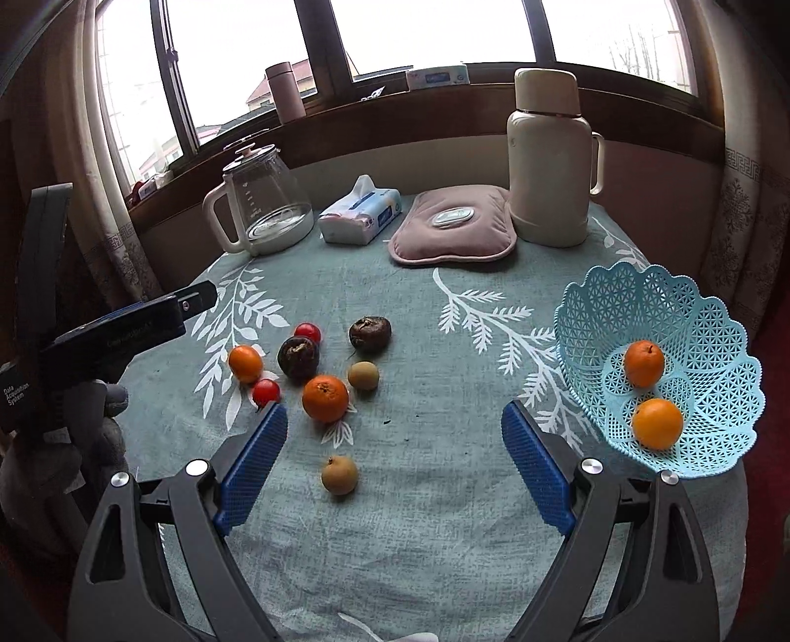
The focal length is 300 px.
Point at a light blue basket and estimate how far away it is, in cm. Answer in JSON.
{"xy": [621, 304], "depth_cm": 23.3}
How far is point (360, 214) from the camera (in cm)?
44.4
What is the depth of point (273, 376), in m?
0.296
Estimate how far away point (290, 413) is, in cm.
25.8
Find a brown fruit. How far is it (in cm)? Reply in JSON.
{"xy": [338, 475], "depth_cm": 18.6}
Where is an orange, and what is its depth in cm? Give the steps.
Pixel: (325, 395)
Endpoints: (302, 392), (348, 404)
Size in the image = √((348 - 302)² + (404 - 392)²) = 48 px
Physical size ≈ 3.8 cm
Distance from the camera = focal length · physical size / size in the image = 300 · 3.8 / 48 = 23.8 cm
